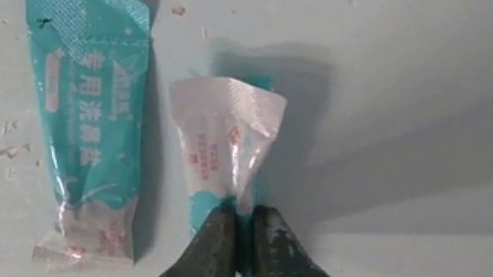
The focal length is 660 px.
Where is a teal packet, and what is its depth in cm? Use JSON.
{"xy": [91, 23], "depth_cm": 12.9}
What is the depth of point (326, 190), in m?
0.145
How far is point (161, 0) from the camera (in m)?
0.127
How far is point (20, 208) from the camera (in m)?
0.162
